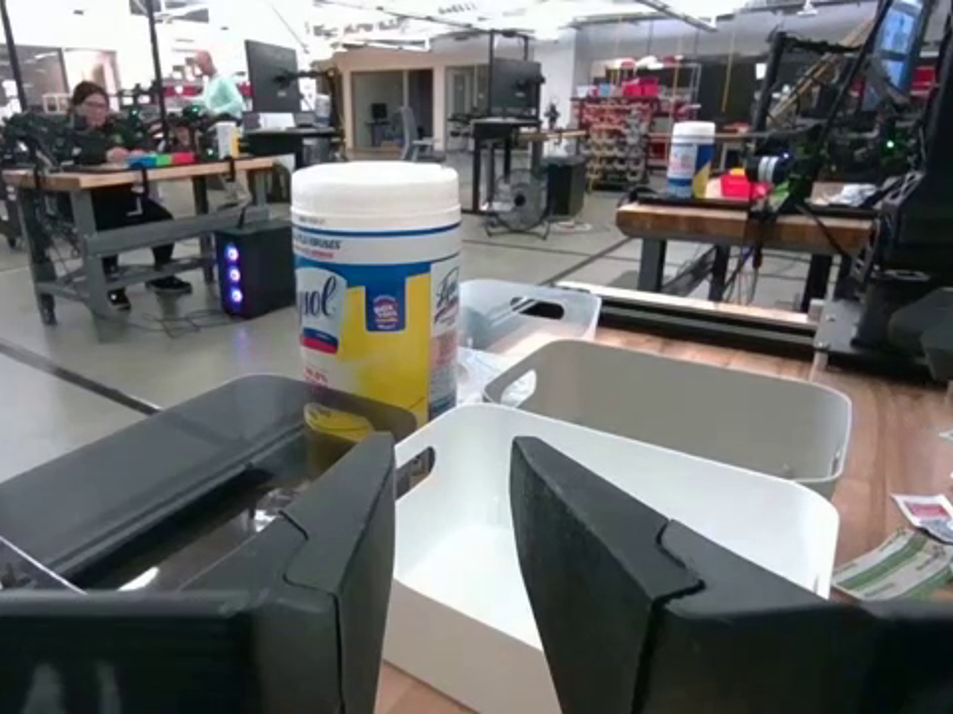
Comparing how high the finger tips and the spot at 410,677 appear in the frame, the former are higher.
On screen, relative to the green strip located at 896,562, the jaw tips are higher.
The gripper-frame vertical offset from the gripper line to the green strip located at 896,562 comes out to 17.6 cm down.
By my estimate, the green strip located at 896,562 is 36.4 cm from the camera.
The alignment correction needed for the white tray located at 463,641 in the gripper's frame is 1.4 cm right and 14.1 cm down.
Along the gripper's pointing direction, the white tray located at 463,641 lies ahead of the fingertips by 11.2 cm.
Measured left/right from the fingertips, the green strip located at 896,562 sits 27.1 cm right.
